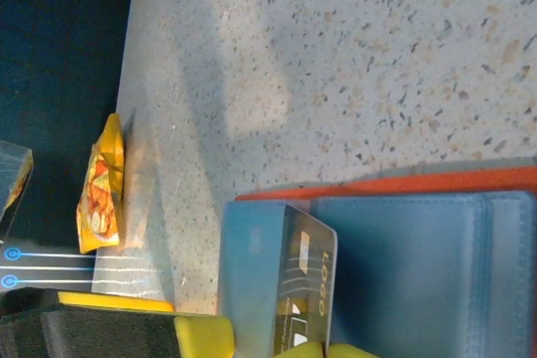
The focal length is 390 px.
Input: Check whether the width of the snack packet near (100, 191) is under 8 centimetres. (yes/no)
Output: yes
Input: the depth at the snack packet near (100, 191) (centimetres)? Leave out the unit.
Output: 37.7
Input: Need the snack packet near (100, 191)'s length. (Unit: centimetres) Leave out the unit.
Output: 11.6
